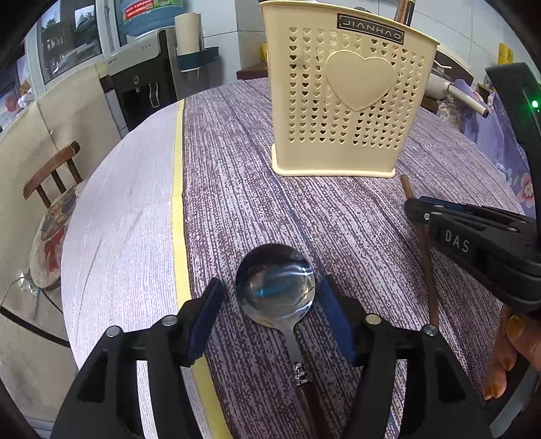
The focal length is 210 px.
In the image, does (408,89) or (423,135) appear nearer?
(408,89)

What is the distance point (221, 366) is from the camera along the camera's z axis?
0.312ft

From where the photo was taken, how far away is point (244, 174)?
0.20m

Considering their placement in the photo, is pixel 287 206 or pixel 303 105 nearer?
pixel 303 105

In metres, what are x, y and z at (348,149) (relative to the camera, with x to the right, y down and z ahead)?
(0.069, -0.069, 0.168)

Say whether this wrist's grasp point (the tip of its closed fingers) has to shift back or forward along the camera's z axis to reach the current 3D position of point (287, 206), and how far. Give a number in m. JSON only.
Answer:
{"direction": "forward", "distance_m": 0.038}

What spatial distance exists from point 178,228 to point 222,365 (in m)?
0.11

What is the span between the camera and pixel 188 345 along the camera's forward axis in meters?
0.06

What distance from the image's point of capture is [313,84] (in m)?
0.12

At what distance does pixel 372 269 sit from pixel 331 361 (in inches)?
2.66

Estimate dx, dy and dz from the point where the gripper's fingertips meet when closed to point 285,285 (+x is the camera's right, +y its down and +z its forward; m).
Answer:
(0.008, -0.003, -0.021)

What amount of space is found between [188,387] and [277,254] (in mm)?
97

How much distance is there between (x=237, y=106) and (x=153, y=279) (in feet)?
1.02

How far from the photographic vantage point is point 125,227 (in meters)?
0.16

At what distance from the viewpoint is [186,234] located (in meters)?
0.15

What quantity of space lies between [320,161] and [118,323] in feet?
0.70

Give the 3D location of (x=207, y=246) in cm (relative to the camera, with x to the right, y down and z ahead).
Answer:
(-4.7, 1.5, 14.6)

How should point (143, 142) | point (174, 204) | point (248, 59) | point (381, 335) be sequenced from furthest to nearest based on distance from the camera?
point (248, 59)
point (143, 142)
point (174, 204)
point (381, 335)

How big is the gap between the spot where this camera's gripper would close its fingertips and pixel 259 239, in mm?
31

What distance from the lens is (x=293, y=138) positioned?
0.16 meters

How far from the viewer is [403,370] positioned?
0.08 m

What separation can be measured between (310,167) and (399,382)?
0.19 meters

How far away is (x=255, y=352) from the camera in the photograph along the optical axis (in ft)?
0.33

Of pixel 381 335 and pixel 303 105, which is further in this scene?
pixel 303 105

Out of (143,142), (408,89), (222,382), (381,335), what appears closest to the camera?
(381,335)

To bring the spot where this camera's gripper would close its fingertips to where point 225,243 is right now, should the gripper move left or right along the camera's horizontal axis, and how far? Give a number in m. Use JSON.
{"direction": "left", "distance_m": 0.032}

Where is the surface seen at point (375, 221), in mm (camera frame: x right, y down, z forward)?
(85, -4, 155)
